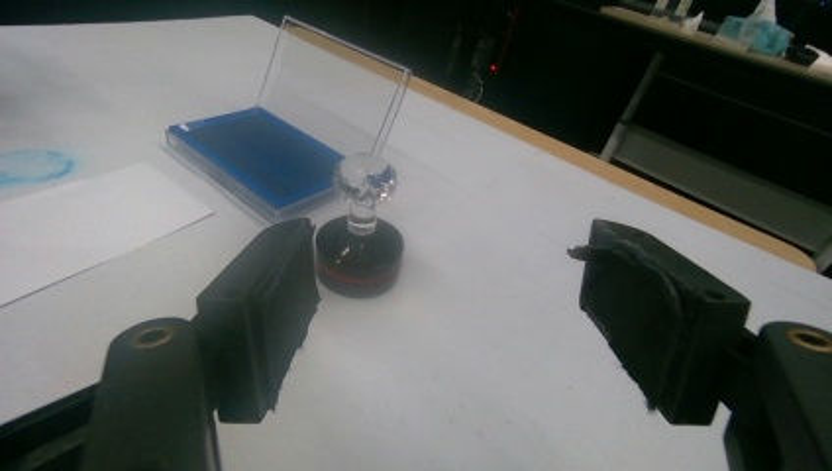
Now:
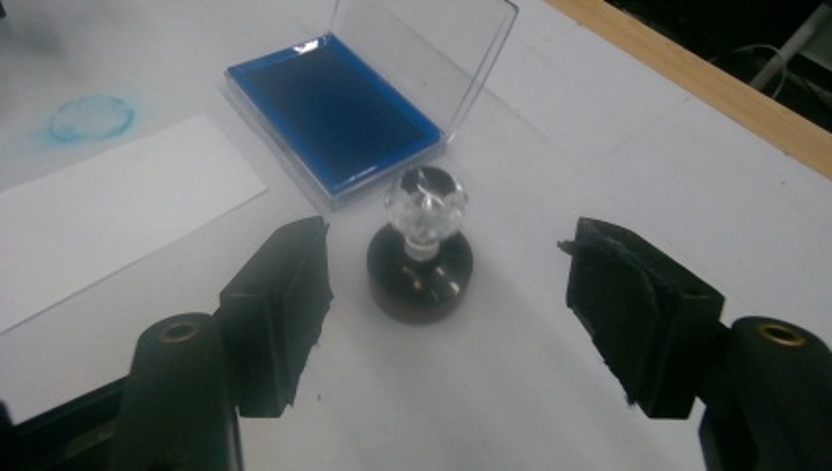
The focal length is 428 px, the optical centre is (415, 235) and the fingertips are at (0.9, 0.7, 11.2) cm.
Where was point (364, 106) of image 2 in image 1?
[295, 152]
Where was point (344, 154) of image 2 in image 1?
[283, 181]
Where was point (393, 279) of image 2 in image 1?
[341, 259]
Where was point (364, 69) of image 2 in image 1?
[290, 130]
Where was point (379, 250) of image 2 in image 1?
[325, 237]
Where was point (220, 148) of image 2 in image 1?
[164, 185]
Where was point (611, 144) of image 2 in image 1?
[493, 179]
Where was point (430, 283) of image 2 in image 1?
[372, 256]
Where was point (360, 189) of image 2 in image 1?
[300, 206]
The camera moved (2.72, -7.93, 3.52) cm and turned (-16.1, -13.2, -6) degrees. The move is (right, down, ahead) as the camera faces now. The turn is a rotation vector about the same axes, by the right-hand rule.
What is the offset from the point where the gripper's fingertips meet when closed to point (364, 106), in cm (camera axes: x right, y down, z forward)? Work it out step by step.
Same point in image 1: (295, 152)
Lens distortion: small
With the camera's turn undone = (295, 152) rotated by (16.1, 13.2, 6) degrees = (407, 14)
Disparity in y = 14 - 106 = -92 px
Pixels from centre = 14 - 235 = -221 px
Depth = (focal length · move down - pixels from centre · move ahead) / disparity = (428 · (-7.93) - (-221) · 3.52) / (-92) = (-3394.04 - (-777.92)) / (-92) = -2616.12 / (-92) = 28.4 cm
Right of the camera = (x - centre x) · depth / focal length = (364 - 415) · 28.4 / 428 = -3.4 cm
Down from the camera = (y - centre y) · depth / focal length = (106 - 235) · 28.4 / 428 = -8.6 cm
Offset = (right, down, depth) - fingertips = (-3.4, -8.6, 28.4) - (0.9, 0.7, 11.2) = (-4.3, -9.3, 17.2) cm
Would the fingertips close on that exact spot? no
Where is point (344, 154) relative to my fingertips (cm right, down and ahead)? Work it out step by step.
Same point in image 1: (283, 181)
Lens distortion: small
With the camera's turn undone = (283, 181) rotated by (16.1, 13.2, 6) degrees = (393, 46)
Disparity in y = 46 - 154 = -108 px
Pixels from centre = 46 - 235 = -189 px
Depth = (focal length · move down - pixels from centre · move ahead) / disparity = (428 · (-7.93) - (-189) · 3.52) / (-108) = (-3394.04 - (-665.28)) / (-108) = -2728.76 / (-108) = 25.3 cm
Right of the camera = (x - centre x) · depth / focal length = (344 - 415) · 25.3 / 428 = -4.2 cm
Down from the camera = (y - centre y) · depth / focal length = (154 - 235) · 25.3 / 428 = -4.8 cm
Offset = (right, down, depth) - fingertips = (-4.2, -4.8, 25.3) - (0.9, 0.7, 11.2) = (-5.1, -5.5, 14.1) cm
Would the fingertips close on that exact spot? no
